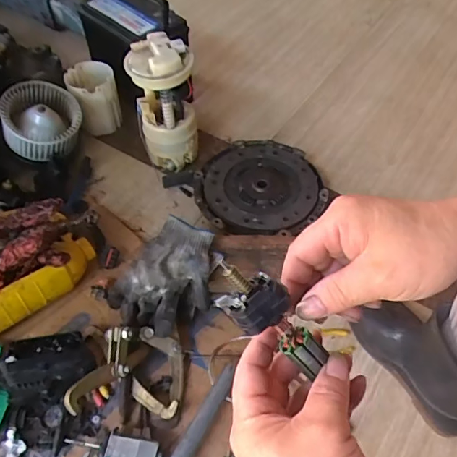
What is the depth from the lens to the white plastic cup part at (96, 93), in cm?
100.1
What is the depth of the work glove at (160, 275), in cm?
72.7
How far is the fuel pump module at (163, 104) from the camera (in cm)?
89.3
